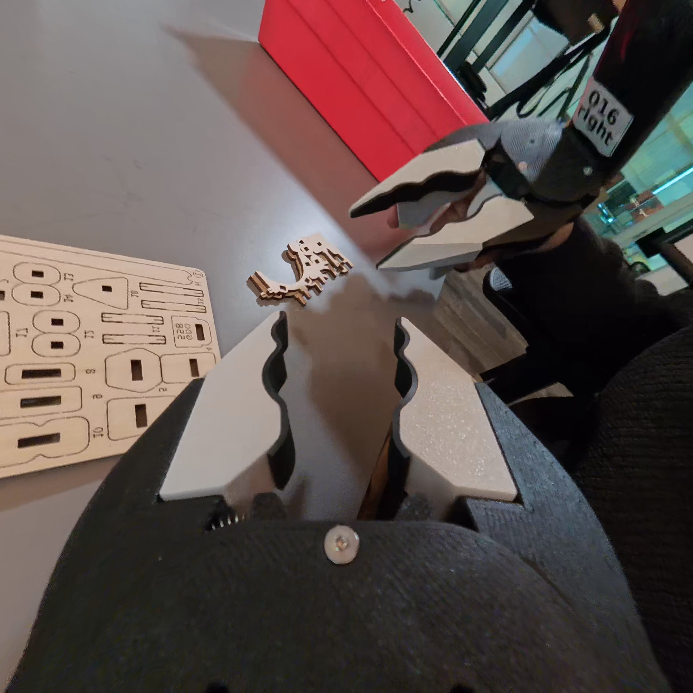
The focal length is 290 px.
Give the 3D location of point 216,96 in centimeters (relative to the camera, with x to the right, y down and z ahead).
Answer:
(-10.9, -21.1, 24.5)

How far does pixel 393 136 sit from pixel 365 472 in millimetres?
341

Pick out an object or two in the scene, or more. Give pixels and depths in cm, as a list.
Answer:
- grey table (112, 131): 17.0 cm

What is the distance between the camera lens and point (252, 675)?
1.48 inches

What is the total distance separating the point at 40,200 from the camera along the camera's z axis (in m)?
0.132

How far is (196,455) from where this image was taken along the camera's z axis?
6.9cm

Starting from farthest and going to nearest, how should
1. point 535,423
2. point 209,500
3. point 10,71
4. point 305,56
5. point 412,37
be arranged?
point 412,37
point 305,56
point 535,423
point 10,71
point 209,500

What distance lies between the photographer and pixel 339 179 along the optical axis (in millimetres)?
305

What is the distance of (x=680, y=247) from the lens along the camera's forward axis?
0.561 m

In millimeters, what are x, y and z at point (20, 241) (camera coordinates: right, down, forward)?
(-129, -41, 115)

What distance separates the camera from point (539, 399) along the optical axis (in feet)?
0.984

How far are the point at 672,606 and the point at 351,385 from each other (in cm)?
19.3

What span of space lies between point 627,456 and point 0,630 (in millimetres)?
300

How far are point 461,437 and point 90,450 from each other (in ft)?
0.399

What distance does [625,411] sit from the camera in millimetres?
213

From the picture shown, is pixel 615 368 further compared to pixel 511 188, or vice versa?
pixel 615 368

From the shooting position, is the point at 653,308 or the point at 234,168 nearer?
the point at 234,168

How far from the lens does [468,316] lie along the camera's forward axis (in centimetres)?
207.9
